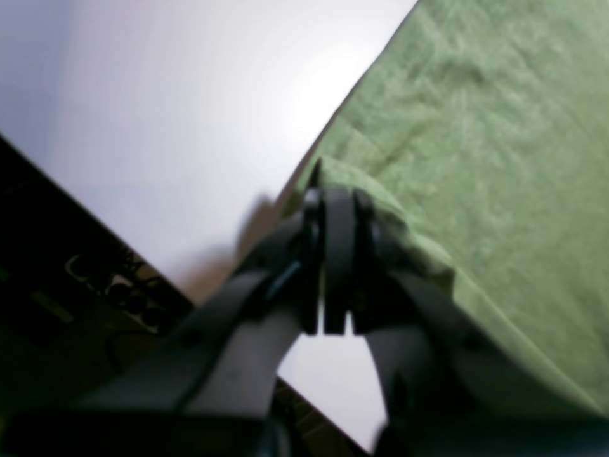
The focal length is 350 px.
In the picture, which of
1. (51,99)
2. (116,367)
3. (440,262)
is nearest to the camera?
(51,99)

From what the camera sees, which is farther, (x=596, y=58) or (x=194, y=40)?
(x=596, y=58)

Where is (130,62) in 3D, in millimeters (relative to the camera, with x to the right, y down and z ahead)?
(-68, -66, 142)

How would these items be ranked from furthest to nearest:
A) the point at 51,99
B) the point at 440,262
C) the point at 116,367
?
1. the point at 116,367
2. the point at 440,262
3. the point at 51,99

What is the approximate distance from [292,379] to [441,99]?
6.58 inches

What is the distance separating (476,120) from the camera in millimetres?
196

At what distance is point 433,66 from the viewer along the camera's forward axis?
7.36 inches

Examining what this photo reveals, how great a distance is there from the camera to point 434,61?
18.7cm

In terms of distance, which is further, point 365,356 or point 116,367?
point 116,367

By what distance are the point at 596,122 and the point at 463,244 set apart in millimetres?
154

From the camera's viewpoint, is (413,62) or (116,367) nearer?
(413,62)

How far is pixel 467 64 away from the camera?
19.5cm

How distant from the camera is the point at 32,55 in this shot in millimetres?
131

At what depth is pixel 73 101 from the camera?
0.135 metres

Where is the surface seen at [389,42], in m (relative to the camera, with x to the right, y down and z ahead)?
(0.045, -0.099, 0.180)

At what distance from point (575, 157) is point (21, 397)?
1010 millimetres

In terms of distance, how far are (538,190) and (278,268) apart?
20.3 cm

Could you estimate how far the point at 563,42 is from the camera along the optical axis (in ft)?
0.732

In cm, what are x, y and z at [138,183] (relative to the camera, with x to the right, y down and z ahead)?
(-6.5, -1.8, 14.1)

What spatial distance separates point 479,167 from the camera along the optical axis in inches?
7.70

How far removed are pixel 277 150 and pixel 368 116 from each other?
0.052 metres

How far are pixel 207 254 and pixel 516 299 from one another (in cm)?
18.0

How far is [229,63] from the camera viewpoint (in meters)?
0.154
